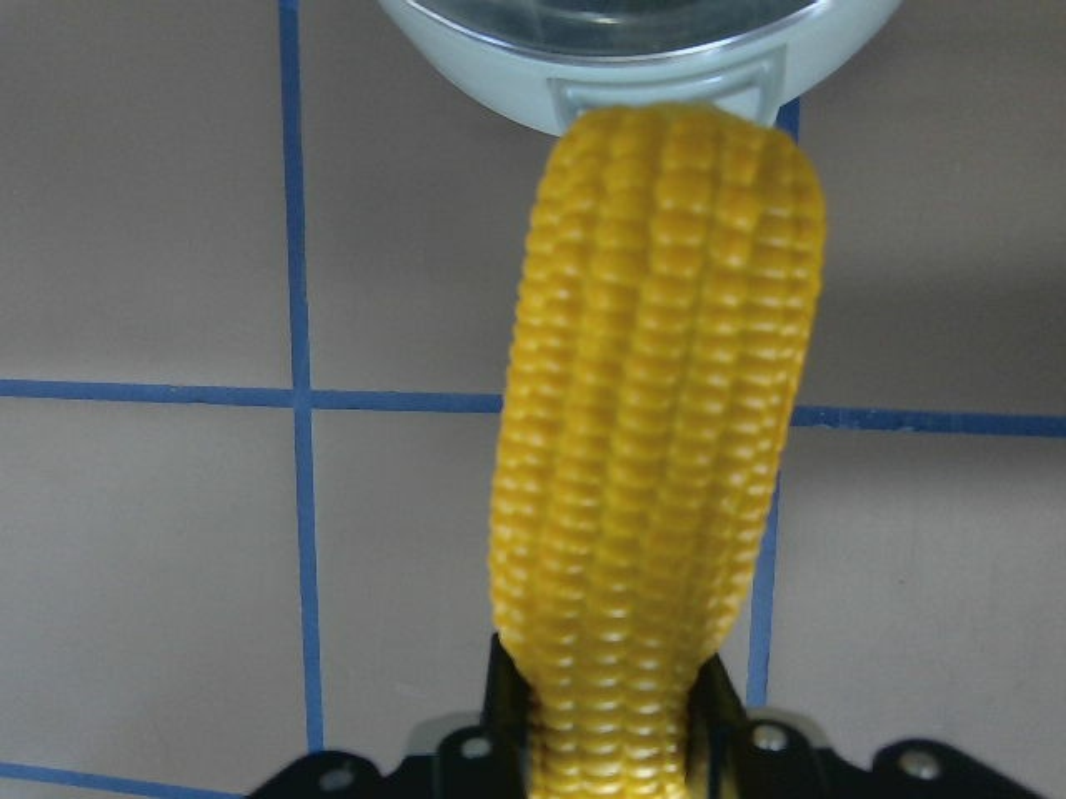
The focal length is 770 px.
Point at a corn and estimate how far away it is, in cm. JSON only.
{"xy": [672, 282], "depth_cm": 11.8}
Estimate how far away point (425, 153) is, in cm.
37.4
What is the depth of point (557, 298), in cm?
12.5
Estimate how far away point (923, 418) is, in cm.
35.6
